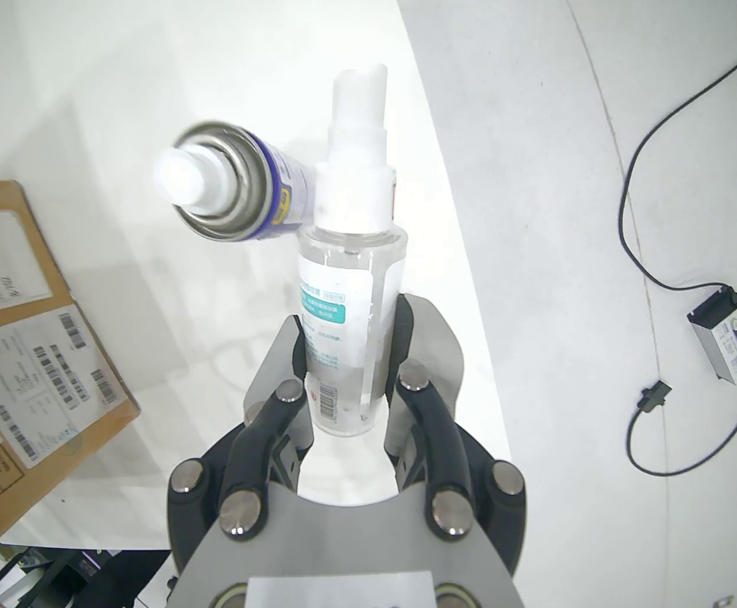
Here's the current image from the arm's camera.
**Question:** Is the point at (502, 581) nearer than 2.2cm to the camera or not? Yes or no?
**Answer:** No

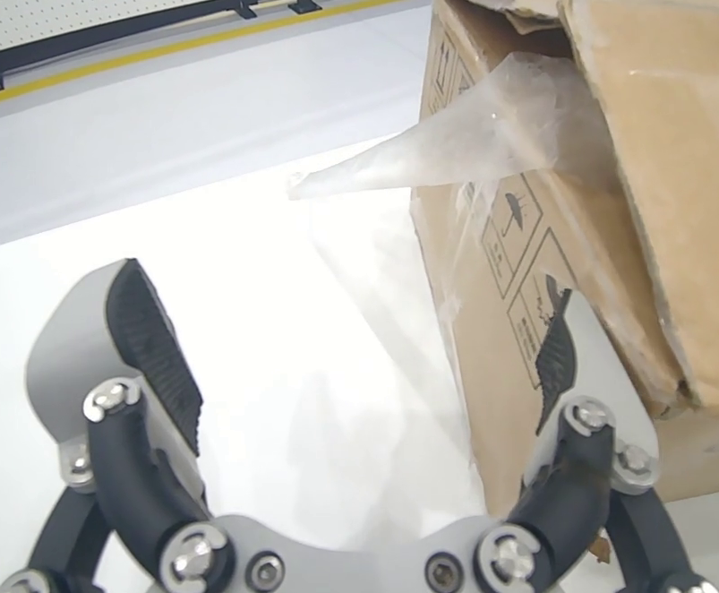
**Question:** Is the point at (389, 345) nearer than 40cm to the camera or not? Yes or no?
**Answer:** Yes

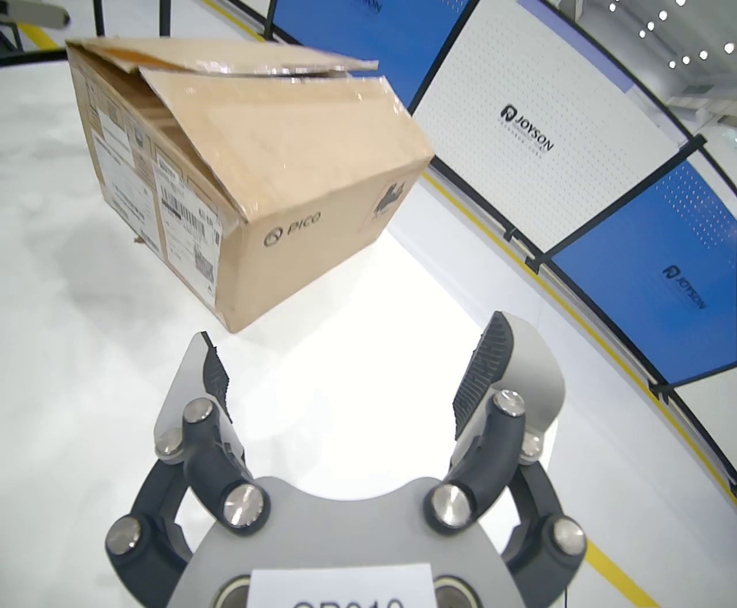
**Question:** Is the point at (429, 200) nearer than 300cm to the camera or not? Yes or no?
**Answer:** Yes

